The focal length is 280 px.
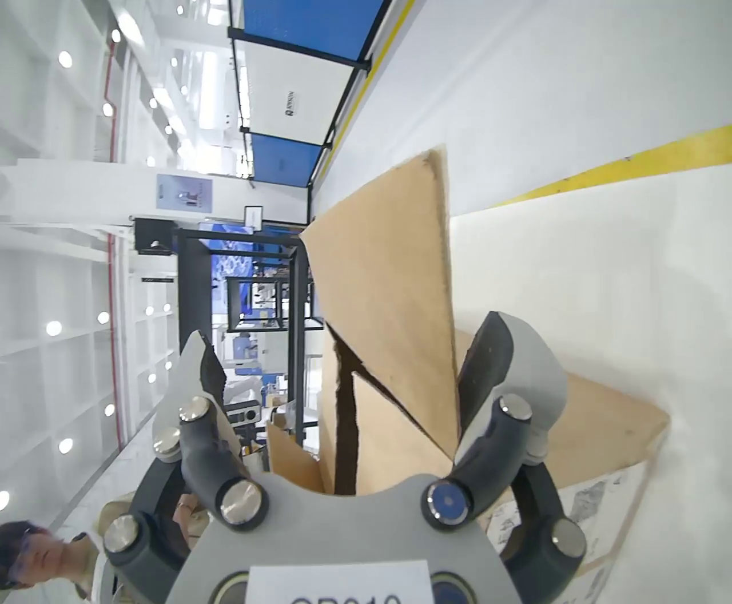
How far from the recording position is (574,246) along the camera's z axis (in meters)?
0.222

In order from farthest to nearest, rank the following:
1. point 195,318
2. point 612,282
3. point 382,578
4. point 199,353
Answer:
point 195,318 → point 612,282 → point 199,353 → point 382,578

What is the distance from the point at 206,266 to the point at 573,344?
0.977 m

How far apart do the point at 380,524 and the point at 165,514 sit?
54mm

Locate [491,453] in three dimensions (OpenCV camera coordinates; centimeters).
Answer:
(3.1, 3.6, 6.3)

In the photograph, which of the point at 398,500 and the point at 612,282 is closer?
the point at 398,500

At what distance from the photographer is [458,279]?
0.361 metres

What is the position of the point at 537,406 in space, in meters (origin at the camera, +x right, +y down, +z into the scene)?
(0.050, 0.030, 0.074)

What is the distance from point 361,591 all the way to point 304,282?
0.834m

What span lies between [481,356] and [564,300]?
196 millimetres

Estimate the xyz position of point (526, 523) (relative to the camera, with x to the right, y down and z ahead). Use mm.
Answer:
(42, 55, 64)

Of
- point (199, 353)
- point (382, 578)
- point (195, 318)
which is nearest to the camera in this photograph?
point (382, 578)

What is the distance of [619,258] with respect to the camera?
19.0cm

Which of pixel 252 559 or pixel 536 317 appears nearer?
pixel 252 559

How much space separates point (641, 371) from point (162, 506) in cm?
26.8

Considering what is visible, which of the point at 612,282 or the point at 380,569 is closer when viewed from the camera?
the point at 380,569

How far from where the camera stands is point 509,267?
0.282 m

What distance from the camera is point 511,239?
28.0 cm

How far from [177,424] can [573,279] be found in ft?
0.917

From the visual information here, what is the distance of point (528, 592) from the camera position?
0.163ft

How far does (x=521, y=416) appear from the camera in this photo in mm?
68

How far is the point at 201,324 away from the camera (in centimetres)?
84.2

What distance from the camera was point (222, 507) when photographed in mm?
53
